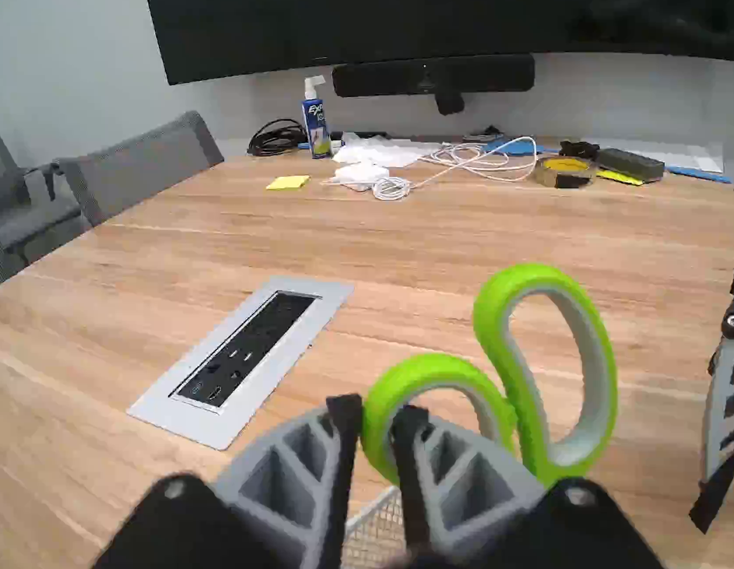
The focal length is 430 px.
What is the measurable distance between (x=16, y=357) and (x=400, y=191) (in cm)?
62.3

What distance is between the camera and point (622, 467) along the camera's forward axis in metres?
0.269

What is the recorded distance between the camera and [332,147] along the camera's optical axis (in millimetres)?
1113

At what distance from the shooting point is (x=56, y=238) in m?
2.055

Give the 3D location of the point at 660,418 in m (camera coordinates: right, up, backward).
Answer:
(0.225, -0.102, -0.298)

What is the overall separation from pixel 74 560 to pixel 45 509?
0.200ft

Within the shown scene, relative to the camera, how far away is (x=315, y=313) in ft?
1.545

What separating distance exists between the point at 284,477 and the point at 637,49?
0.982m

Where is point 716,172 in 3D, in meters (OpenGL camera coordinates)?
(0.669, 0.218, -0.722)

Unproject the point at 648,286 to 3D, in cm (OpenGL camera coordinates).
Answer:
(31.3, -0.1, -44.5)

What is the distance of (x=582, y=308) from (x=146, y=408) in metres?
0.374

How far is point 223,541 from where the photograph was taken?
63mm

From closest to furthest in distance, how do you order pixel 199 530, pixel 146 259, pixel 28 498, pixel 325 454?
pixel 199 530
pixel 325 454
pixel 28 498
pixel 146 259

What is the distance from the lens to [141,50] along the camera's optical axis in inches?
51.85

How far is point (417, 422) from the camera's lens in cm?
10.4

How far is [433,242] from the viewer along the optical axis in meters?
0.591

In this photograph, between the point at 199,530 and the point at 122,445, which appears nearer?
the point at 199,530

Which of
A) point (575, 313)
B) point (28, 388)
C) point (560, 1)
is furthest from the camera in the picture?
point (560, 1)

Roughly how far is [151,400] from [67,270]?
423 mm

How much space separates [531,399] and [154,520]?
0.331ft

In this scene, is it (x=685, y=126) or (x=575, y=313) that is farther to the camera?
(x=685, y=126)

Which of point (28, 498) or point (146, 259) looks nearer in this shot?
point (28, 498)

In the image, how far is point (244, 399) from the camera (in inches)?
14.56
